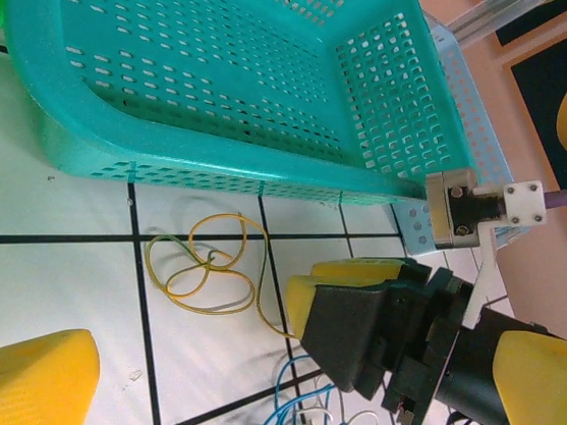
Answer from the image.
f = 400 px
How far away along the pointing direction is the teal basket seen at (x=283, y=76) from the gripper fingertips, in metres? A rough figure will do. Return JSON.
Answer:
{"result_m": 0.32}
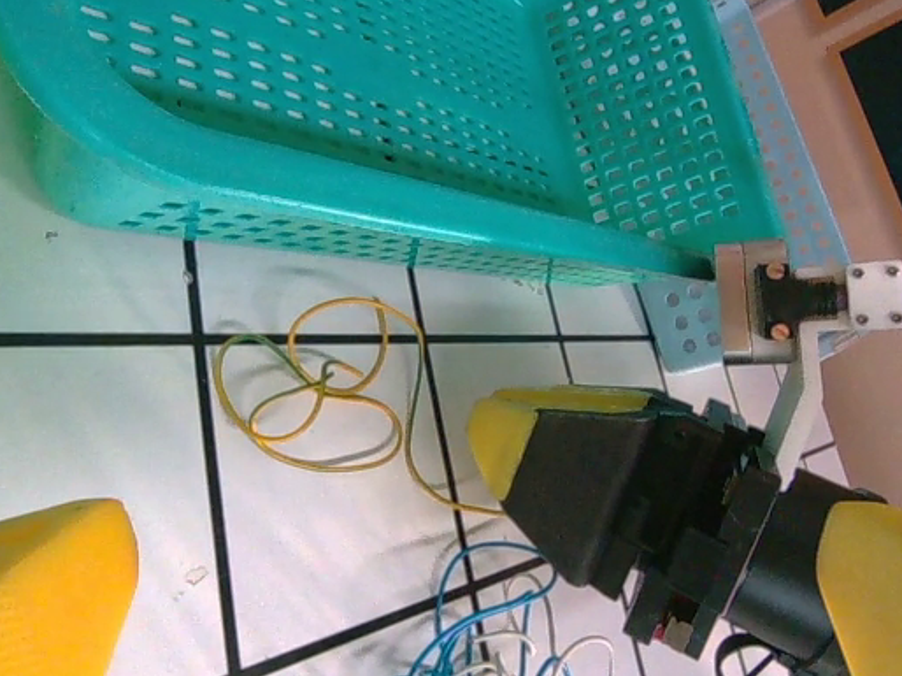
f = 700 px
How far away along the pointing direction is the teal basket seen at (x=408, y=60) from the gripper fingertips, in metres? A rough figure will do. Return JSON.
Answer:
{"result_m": 0.29}
